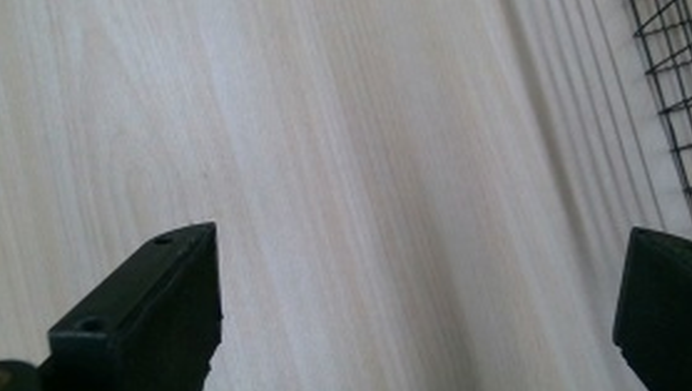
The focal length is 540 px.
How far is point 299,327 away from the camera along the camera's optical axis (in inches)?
7.08

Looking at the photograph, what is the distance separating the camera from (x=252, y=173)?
0.184 m

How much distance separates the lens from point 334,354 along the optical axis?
178 mm

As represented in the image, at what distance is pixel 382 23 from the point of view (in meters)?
0.181

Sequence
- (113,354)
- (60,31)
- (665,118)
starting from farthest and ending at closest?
(60,31)
(665,118)
(113,354)

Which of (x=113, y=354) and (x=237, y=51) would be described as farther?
(x=237, y=51)

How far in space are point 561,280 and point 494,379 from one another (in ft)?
0.128

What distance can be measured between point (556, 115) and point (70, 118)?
16.5 cm

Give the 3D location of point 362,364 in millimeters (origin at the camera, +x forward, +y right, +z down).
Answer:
(177, 6, 56)

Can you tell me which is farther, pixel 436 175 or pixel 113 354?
pixel 436 175

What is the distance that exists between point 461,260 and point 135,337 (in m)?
0.125

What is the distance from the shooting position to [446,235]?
0.576 feet

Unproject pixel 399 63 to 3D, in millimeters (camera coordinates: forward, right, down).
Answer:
(180, 18, -44)

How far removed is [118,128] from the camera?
19.0cm

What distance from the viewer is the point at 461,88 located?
17.7 cm

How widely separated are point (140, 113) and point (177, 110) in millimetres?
13

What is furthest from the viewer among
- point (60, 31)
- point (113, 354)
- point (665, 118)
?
point (60, 31)

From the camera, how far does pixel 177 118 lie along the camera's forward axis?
0.188 metres

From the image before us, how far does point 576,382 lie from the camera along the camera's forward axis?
169mm

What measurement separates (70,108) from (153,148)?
0.033 m

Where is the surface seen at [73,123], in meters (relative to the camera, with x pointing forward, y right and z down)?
(0.192, -0.094, -0.025)

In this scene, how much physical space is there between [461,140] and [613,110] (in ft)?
0.162

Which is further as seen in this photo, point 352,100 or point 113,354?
point 352,100
